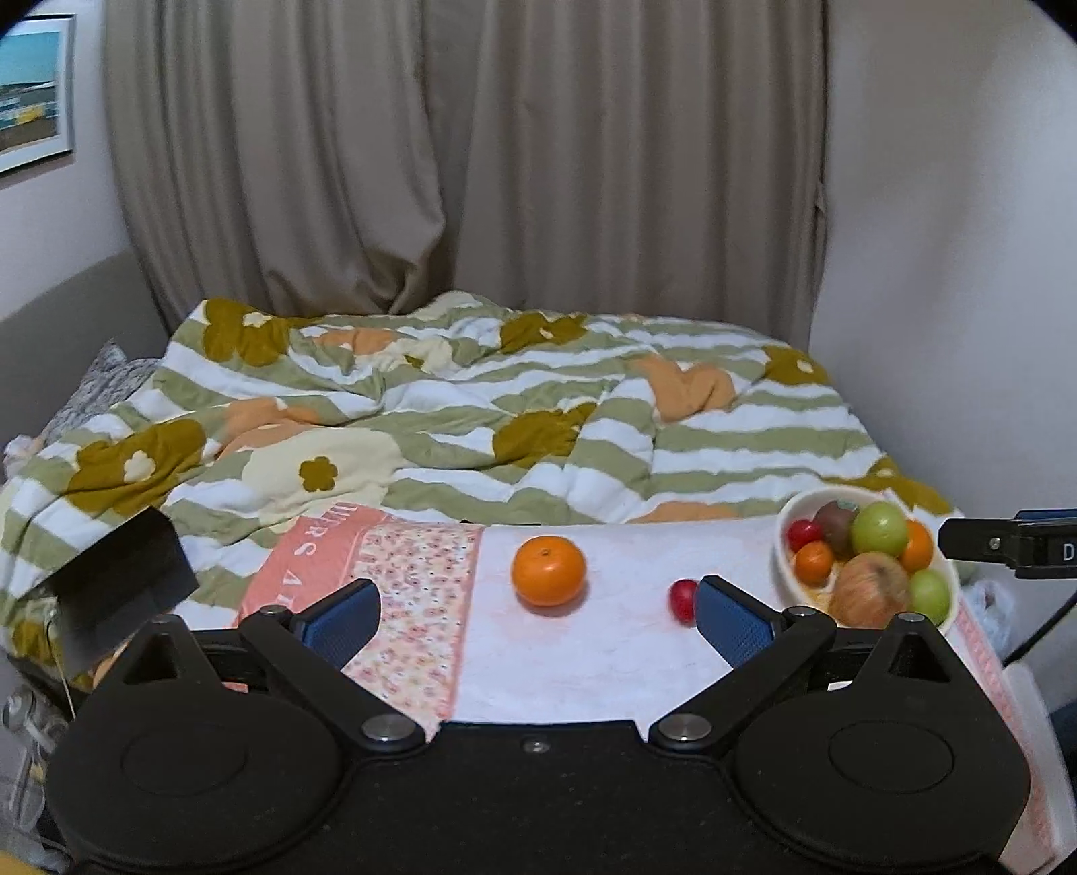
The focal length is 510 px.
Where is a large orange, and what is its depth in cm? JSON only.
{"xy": [547, 566], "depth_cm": 37.3}
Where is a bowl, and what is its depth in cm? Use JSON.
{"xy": [802, 505], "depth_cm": 43.5}
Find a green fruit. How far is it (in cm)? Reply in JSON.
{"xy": [880, 527], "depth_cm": 35.0}
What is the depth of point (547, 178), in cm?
122.8
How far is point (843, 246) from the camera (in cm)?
107.7
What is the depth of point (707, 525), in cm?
47.1
